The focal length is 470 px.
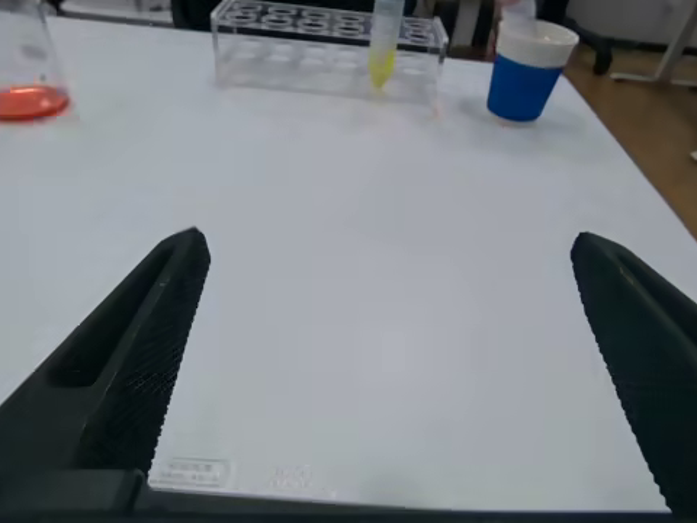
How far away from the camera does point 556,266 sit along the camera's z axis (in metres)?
0.34

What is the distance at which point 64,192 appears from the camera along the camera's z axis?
35.8 centimetres

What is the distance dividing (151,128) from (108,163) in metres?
0.07

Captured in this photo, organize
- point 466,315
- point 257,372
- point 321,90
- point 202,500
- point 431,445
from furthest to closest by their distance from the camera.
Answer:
point 321,90
point 466,315
point 257,372
point 431,445
point 202,500

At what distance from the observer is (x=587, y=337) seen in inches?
11.47

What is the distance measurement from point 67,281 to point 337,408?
18.7 cm

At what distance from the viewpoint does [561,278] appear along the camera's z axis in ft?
1.09

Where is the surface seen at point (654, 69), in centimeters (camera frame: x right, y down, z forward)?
(195.7, -123.2, 297.4)

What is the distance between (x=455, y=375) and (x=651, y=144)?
2.40 meters

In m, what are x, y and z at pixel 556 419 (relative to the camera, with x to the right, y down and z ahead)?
(0.112, 0.084, 0.248)

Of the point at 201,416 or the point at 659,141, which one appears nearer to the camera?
the point at 201,416

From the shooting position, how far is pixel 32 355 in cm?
25.2

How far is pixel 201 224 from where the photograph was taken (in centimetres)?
34.4

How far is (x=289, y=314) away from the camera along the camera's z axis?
28.7cm

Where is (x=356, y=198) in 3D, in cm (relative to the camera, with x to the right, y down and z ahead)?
(0.7, -5.1, 38.3)

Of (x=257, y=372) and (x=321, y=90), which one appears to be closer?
(x=257, y=372)

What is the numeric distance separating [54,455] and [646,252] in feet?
1.32

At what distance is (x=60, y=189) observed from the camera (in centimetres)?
36.0

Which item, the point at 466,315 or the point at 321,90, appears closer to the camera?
the point at 466,315

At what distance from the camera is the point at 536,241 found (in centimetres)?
36.0

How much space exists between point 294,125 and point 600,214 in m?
0.29

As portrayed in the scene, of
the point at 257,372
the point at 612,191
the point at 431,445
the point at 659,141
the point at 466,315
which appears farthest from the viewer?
the point at 659,141

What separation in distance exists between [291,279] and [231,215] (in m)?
0.08
